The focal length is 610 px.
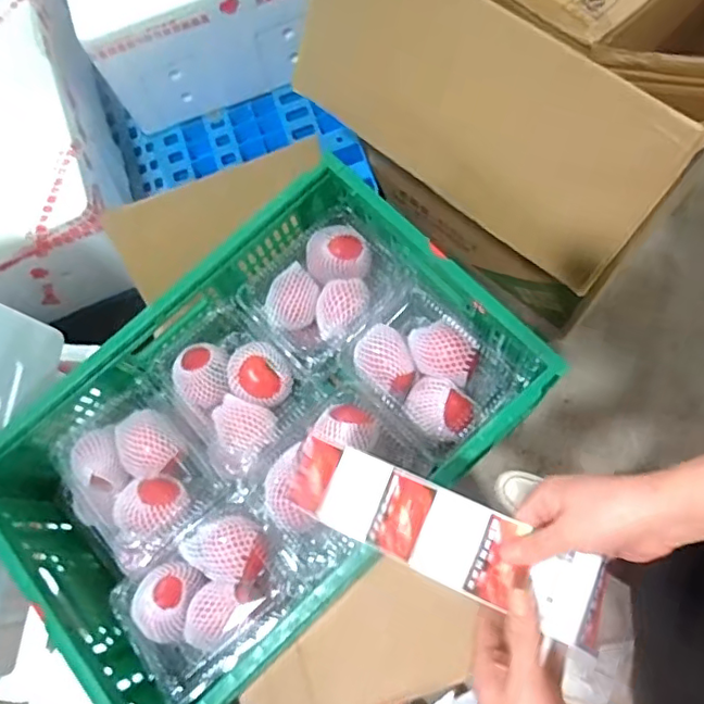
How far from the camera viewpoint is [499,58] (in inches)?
27.20

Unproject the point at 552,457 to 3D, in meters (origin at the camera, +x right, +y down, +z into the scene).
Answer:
(0.408, 0.216, 1.237)

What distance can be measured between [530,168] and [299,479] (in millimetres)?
479

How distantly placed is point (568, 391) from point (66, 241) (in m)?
1.01

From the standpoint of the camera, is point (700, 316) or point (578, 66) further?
point (700, 316)

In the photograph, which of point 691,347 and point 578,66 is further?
point 691,347

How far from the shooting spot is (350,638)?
842mm

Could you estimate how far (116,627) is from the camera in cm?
71.7

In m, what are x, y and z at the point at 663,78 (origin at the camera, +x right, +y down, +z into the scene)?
(0.377, -0.331, 0.736)

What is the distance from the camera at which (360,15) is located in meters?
0.81

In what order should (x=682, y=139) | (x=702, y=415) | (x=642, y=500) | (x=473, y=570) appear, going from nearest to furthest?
1. (x=642, y=500)
2. (x=473, y=570)
3. (x=682, y=139)
4. (x=702, y=415)

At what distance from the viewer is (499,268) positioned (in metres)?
1.26

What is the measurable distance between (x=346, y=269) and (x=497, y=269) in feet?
1.89

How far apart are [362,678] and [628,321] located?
3.029ft

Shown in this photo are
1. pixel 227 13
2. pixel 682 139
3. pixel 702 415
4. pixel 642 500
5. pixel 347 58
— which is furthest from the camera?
pixel 702 415

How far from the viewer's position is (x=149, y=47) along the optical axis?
1148mm

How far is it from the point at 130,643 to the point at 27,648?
220mm

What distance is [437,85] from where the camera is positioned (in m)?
0.74

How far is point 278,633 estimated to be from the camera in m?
0.62

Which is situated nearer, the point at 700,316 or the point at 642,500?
the point at 642,500

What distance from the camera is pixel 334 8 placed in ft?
2.74

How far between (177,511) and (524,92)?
0.63 metres

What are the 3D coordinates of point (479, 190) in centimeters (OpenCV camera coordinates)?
(16.6, -21.0, 79.0)
